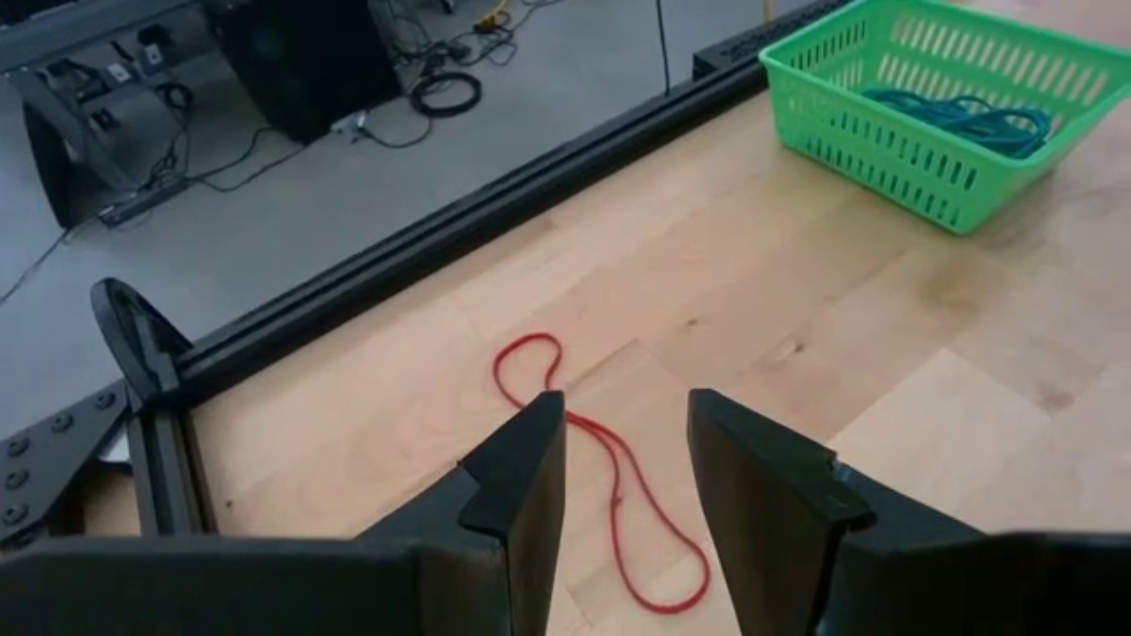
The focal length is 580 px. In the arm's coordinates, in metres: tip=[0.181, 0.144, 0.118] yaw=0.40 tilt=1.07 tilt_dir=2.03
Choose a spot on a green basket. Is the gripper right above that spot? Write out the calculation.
Green basket: at (937, 50)
Going straight down, the gripper lands at: (638, 609)
Gap right in the image ≈ 0.204 m
Gap up in the image ≈ 0.289 m
Image right, in the arm's axes = (cos(yaw), sin(yaw)) = (cos(0.40), sin(0.40)) = (0.921, 0.389)
Image up, in the arm's axes = (-sin(yaw), cos(yaw)) = (-0.389, 0.921)
Move = gap right · image right + gap up · image up = 0.204 · (0.921, 0.389) + 0.289 · (-0.389, 0.921) = (0.075, 0.346) m
Target = tip + move = (0.181, 0.144) + (0.075, 0.346) = (0.256, 0.490) m
Length of the move = √(0.075² + 0.346²) = 0.354 m
Lined up (within 0.02 m)? 0.354 ≥ 0.02, so no
